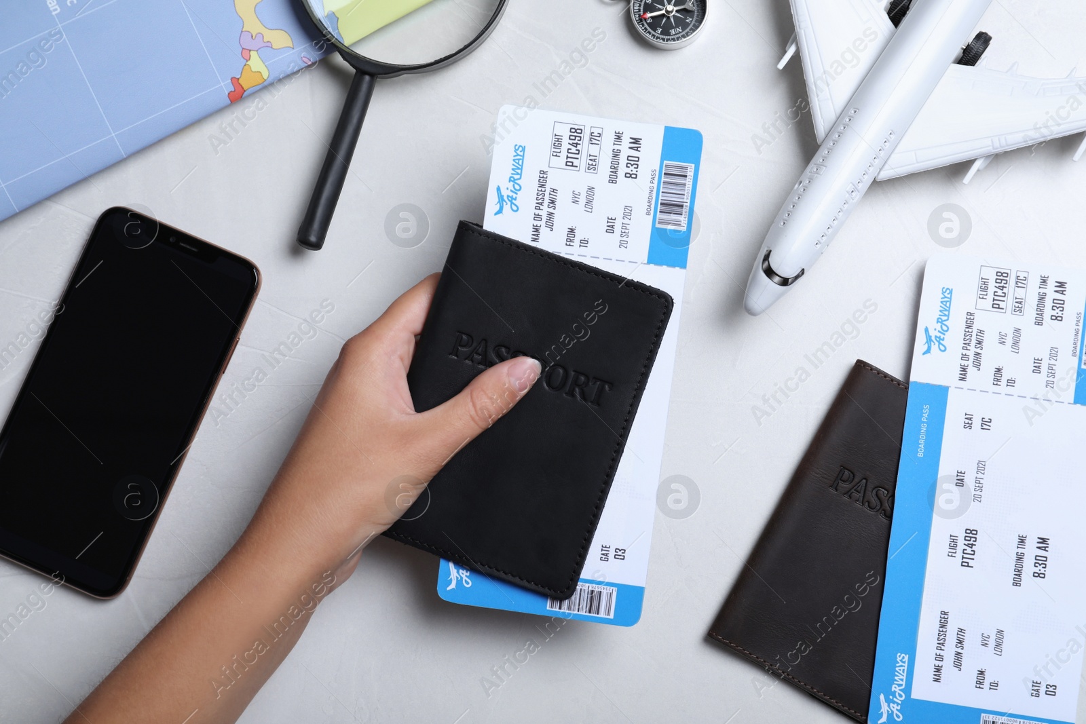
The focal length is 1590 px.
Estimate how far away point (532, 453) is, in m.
0.641
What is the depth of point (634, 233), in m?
0.662
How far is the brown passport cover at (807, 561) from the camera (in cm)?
68.1
